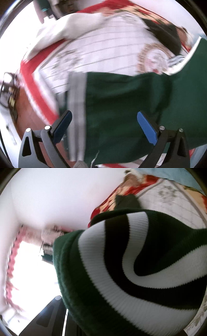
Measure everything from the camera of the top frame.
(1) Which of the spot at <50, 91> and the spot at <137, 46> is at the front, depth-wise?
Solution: spot at <50, 91>
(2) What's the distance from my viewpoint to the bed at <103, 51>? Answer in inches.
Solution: 11.5
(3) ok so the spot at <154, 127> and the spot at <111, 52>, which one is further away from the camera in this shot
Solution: spot at <111, 52>
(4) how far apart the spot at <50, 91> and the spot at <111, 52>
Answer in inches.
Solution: 10.9
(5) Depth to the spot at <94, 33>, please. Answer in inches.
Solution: 12.6
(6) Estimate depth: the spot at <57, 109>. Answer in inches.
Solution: 8.7
